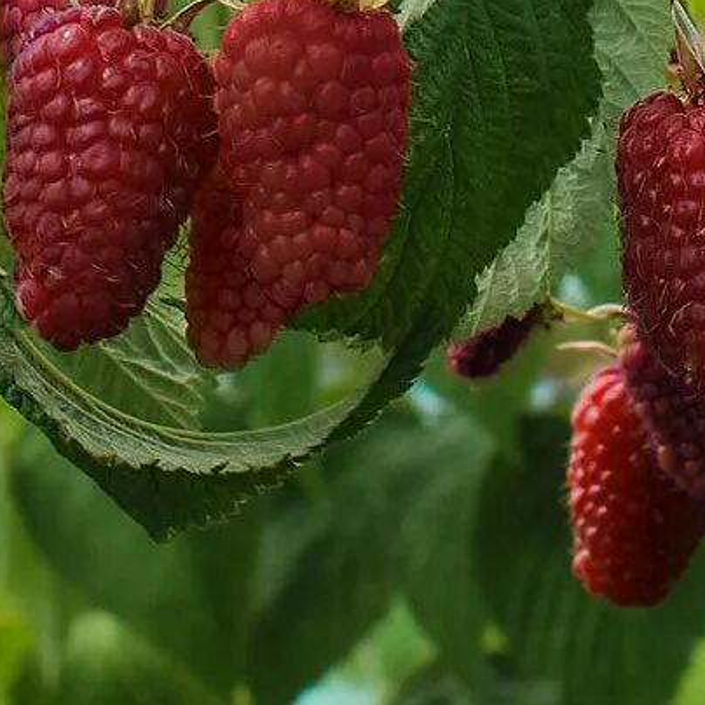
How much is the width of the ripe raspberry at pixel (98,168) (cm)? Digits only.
1.9
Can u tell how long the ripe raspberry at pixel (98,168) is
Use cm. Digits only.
3.3
